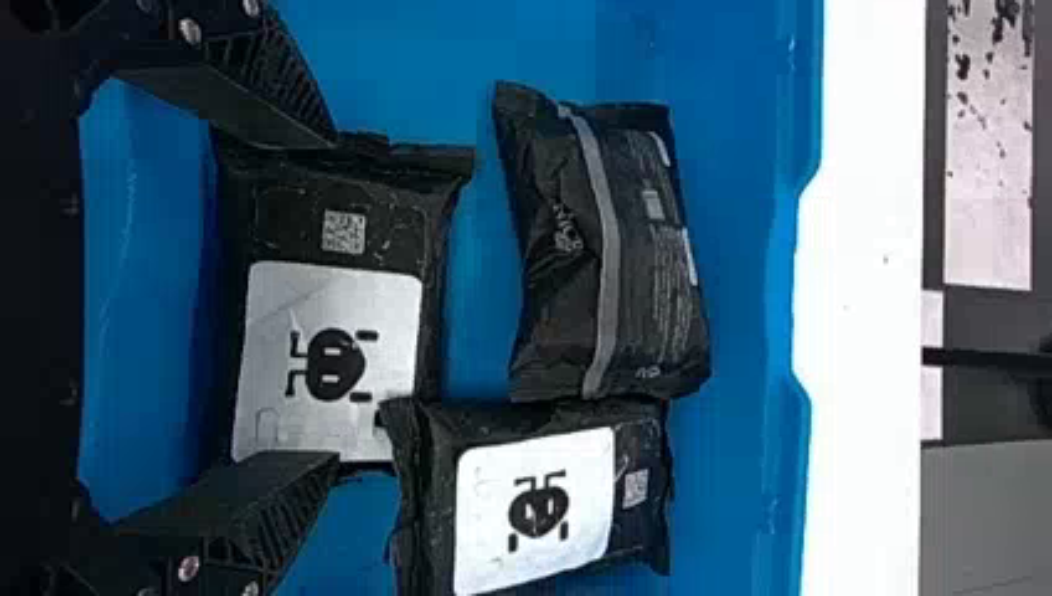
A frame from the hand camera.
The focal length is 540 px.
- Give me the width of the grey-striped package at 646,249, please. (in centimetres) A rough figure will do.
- Approximately 7cm.
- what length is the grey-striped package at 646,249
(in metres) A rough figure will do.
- Estimated 0.13m.
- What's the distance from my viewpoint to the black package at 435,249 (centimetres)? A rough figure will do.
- It's roughly 20cm from the lens.
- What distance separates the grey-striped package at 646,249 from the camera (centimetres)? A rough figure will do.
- Roughly 22cm from the viewpoint.
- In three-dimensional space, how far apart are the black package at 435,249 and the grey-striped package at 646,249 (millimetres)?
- Close to 83mm.
